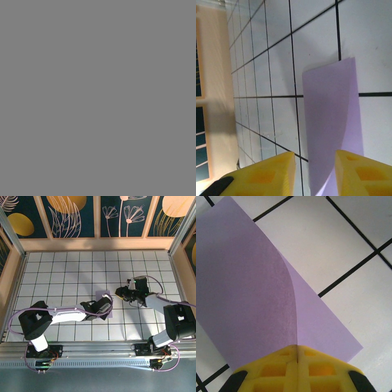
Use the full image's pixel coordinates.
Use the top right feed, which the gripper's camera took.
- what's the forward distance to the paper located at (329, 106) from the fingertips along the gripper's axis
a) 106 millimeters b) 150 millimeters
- a)
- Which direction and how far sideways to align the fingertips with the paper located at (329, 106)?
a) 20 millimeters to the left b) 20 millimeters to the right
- b)
